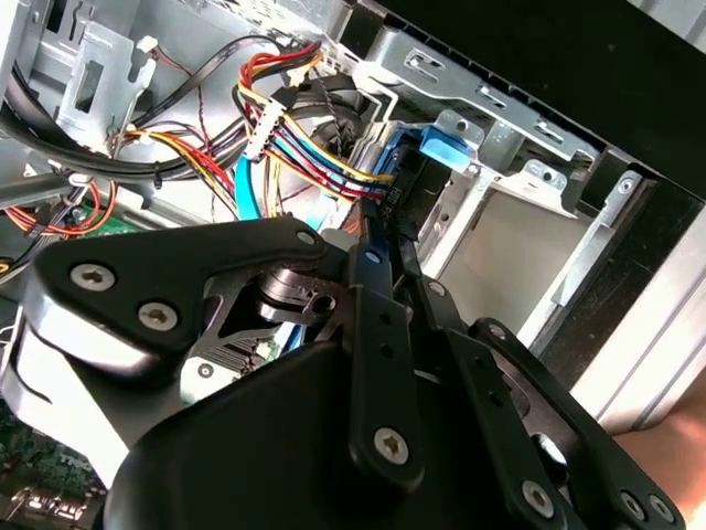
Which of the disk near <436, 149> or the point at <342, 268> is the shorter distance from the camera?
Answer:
The point at <342, 268> is nearer.
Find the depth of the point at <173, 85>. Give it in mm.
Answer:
Looks like 285 millimetres.
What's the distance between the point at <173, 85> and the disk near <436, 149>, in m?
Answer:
Around 0.215 metres.
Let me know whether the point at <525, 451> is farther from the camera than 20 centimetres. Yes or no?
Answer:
No.
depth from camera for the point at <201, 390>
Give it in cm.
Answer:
Roughly 33.3 centimetres from the viewpoint.
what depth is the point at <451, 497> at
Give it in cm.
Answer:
6.9 centimetres from the camera.
